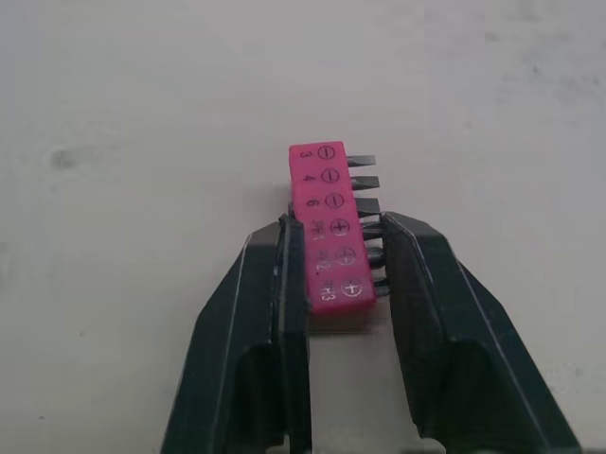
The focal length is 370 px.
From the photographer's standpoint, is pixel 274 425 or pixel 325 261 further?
pixel 325 261

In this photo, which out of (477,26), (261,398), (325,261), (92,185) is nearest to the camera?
(261,398)

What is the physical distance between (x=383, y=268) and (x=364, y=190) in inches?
1.24

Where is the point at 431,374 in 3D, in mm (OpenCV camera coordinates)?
(21, 24, 62)

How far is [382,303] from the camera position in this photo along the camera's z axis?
9.8cm

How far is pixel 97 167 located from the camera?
13.3 cm

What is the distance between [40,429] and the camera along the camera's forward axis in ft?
0.278

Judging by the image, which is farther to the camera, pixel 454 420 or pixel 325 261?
pixel 325 261

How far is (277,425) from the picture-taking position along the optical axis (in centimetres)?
6.7

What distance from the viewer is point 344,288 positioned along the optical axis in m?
0.084

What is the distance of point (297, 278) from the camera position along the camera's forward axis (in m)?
0.069

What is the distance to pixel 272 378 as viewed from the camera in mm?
61

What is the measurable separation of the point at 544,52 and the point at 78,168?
19.6 centimetres

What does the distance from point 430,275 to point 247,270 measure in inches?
1.32

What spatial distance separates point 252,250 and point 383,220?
0.037 meters

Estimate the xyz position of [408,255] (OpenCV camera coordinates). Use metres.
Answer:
(0.021, 0.005, 0.077)

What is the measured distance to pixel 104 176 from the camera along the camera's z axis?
13.0cm
